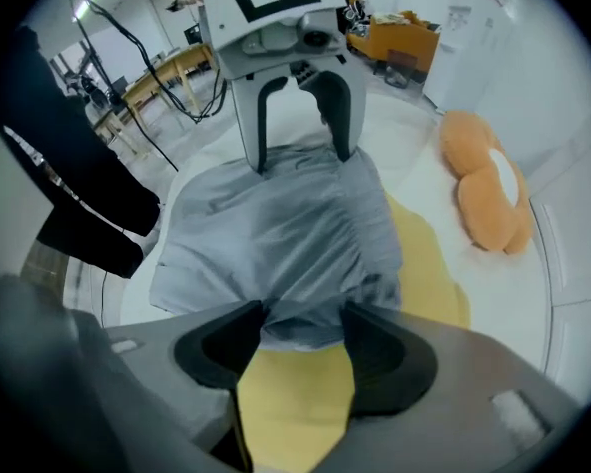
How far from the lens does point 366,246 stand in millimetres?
104

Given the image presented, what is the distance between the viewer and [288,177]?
133mm

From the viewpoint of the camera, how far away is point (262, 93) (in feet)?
0.302

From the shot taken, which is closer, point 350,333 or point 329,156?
point 350,333

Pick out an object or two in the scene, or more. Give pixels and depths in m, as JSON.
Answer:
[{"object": "yellow cloth", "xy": [423, 273], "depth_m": 0.121}]

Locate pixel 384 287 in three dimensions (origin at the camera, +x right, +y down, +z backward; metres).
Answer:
(0.063, 0.037, -0.095)

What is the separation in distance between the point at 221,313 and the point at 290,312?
0.047m

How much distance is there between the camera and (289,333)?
96mm

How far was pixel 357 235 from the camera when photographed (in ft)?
0.353

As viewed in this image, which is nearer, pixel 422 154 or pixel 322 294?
pixel 322 294

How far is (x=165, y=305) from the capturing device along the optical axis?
0.109 metres

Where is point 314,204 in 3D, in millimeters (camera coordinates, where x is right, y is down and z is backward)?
(15, -26, -121)

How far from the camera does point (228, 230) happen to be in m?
0.123

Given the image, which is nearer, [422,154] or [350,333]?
[350,333]

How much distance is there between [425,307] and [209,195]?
235mm

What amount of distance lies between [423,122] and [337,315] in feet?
1.201

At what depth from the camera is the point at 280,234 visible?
0.376ft

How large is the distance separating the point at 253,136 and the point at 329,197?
85 mm
